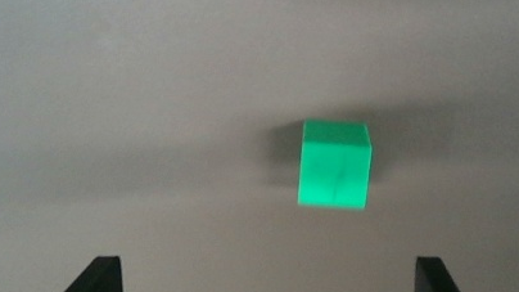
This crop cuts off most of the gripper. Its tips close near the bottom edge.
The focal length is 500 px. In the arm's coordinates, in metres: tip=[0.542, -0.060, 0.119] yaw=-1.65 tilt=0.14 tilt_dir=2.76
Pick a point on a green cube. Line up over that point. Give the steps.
Green cube: at (335, 162)
Going straight down, the gripper lands at: (291, 162)
Offset right in the image ~ 0.024 m
Offset up in the image ~ 0.012 m
Image right, in the arm's axes = (cos(yaw), sin(yaw)) = (cos(-1.65), sin(-1.65)) = (-0.079, -0.997)
Image up, in the arm's axes = (-sin(yaw), cos(yaw)) = (0.997, -0.079)
Move = offset right * image right + offset up * image up = 0.024 * (-0.079, -0.997) + 0.012 * (0.997, -0.079) = (0.010, -0.025) m
Target = tip + move = (0.542, -0.060) + (0.010, -0.025) = (0.552, -0.085) m
Distance to move = sqrt(0.010**2 + (-0.025)**2) = 0.027 m
Lined up before moving (within 0.02 m)? 0.027 >= 0.02, so no
